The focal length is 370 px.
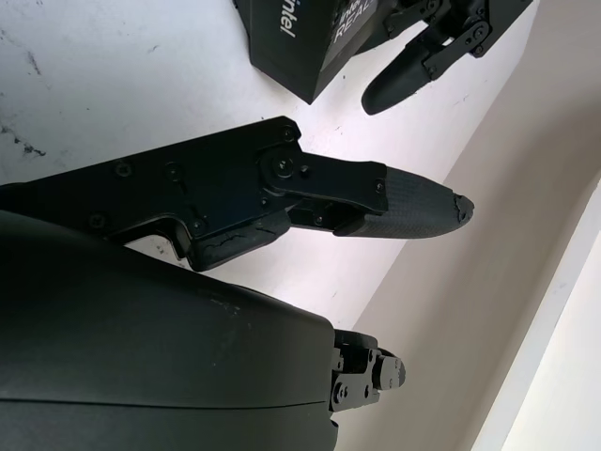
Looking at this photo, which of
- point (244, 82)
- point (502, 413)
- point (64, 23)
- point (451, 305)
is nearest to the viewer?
point (64, 23)

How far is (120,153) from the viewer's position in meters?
0.134

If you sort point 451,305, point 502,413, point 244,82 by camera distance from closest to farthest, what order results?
point 244,82 → point 502,413 → point 451,305

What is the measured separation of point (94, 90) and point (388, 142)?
0.253 m

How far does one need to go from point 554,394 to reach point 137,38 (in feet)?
1.922

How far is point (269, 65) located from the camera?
15.8cm

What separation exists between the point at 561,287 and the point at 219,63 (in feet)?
1.632

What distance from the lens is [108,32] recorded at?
11.4 centimetres

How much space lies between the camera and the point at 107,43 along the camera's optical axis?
0.378 ft

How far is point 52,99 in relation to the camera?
0.110 metres

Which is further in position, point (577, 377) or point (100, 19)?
point (577, 377)

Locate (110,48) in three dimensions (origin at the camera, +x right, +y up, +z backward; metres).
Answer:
(-0.063, 0.057, -0.116)

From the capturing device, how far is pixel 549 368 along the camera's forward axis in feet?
1.549

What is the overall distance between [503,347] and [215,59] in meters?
0.528

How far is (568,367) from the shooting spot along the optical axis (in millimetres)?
490

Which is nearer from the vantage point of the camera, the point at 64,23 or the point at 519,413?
the point at 64,23

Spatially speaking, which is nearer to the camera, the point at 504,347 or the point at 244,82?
the point at 244,82

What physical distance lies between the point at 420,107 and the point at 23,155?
1.067ft

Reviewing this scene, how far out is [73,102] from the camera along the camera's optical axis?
11.5 cm

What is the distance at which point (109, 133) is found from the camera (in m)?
0.128

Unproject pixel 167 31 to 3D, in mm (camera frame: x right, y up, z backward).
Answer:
(-49, 68, -129)

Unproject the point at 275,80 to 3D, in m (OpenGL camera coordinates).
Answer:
(-0.015, 0.065, -0.165)

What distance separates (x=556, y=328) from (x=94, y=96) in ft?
1.711
